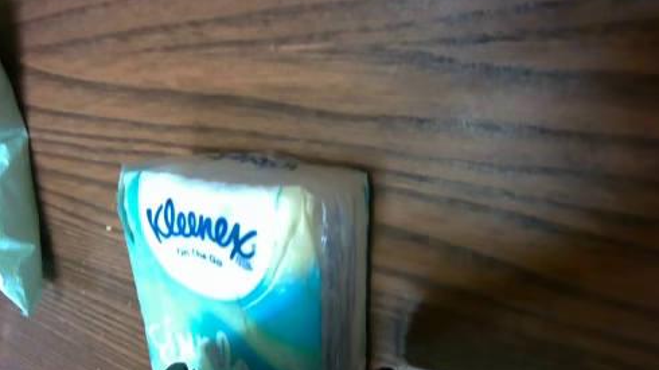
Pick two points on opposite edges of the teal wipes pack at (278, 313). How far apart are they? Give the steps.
Real size ≈ 5.3 cm
Edges: (143, 313), (365, 313)
Size in the image = 365 - 143 = 222 px
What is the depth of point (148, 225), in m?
0.096
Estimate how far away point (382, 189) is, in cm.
9.2
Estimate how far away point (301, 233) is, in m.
0.077
